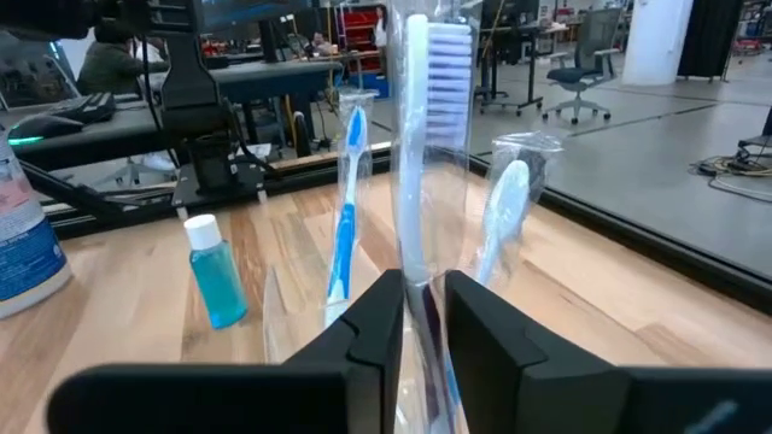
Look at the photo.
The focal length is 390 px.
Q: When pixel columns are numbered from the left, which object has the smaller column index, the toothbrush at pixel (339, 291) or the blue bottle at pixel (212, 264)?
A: the blue bottle
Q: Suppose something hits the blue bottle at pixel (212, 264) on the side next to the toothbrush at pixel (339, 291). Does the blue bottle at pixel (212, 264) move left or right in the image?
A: left
